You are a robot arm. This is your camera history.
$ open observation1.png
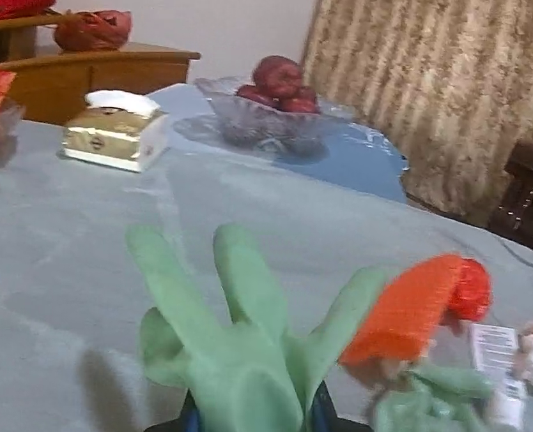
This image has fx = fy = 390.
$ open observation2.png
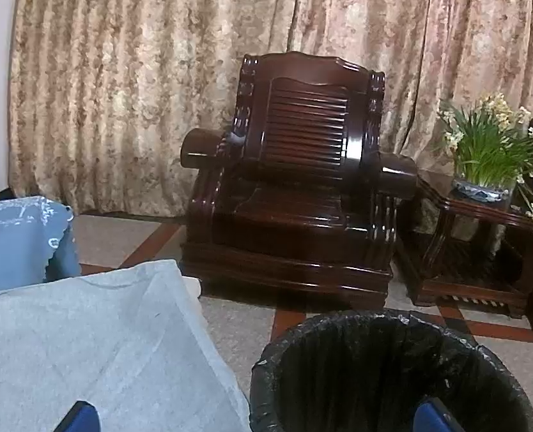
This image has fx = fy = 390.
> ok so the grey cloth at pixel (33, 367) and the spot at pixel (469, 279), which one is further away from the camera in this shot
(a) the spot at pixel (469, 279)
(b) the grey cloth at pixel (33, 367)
(a)
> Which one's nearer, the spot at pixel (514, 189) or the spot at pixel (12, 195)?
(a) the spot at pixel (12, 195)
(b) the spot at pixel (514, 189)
(b)
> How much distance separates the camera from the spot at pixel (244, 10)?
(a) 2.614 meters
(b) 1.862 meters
(b)
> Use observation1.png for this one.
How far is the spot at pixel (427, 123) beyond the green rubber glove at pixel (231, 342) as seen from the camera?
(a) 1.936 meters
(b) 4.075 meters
(a)
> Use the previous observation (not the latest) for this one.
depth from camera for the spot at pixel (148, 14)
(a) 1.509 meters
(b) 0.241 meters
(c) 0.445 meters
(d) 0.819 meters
(a)
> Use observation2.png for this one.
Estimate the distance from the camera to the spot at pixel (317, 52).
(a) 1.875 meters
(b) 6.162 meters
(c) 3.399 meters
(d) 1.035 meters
(a)
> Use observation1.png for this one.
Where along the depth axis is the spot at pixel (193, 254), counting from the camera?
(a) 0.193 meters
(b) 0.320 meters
(b)
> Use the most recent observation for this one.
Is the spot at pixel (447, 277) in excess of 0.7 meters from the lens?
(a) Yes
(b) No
(a)
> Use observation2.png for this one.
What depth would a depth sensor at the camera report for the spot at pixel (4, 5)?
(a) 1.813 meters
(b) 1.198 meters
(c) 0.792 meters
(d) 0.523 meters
(a)
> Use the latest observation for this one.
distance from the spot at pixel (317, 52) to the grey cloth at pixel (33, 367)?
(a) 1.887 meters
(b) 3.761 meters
(a)
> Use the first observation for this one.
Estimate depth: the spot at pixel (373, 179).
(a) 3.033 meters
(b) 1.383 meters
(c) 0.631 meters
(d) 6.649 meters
(c)
